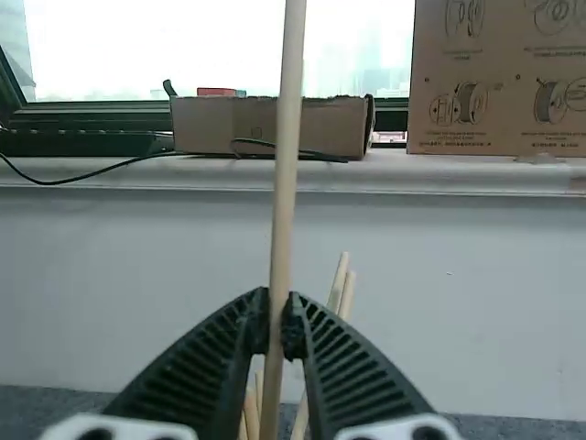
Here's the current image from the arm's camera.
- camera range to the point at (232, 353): 97 mm.
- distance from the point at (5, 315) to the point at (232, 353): 518 mm.
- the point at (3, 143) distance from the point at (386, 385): 476 mm.
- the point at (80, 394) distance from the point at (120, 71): 530 mm.
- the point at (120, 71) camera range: 727 mm.
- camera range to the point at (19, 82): 757 mm.
